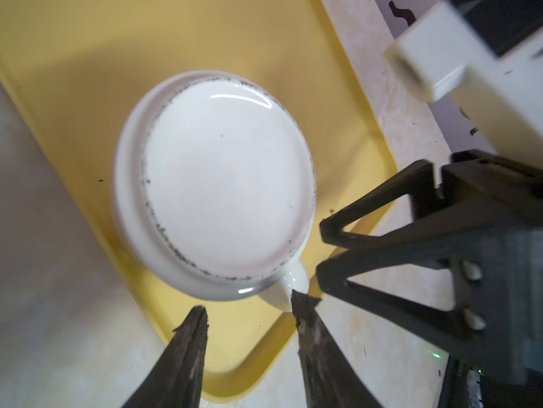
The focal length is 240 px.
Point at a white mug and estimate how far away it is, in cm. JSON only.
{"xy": [213, 171], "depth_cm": 8.3}
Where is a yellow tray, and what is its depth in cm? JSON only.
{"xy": [80, 43], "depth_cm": 13.9}
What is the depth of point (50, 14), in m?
0.133
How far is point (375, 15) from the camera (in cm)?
33.3
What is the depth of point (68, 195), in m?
0.127
